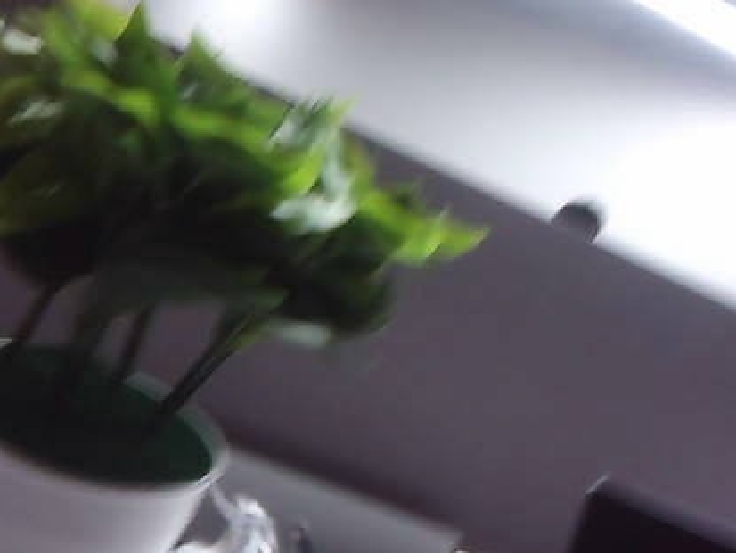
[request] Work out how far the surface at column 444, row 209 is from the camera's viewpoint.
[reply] 72.0 cm
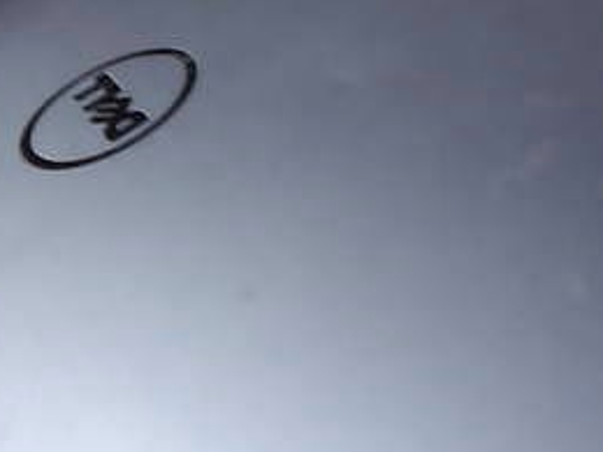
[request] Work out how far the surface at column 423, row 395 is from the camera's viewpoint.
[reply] 13.3 cm
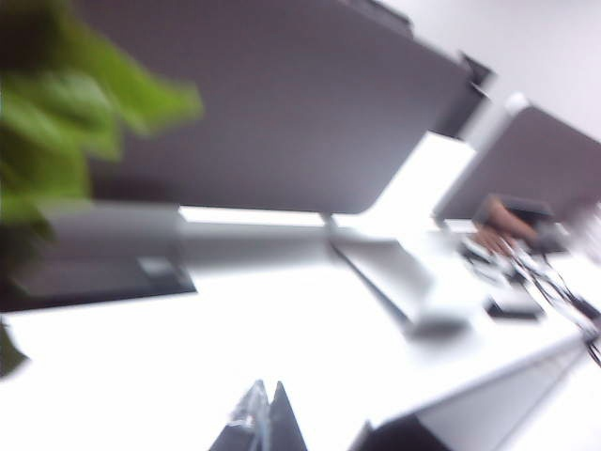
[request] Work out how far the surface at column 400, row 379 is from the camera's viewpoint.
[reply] 53.2 cm
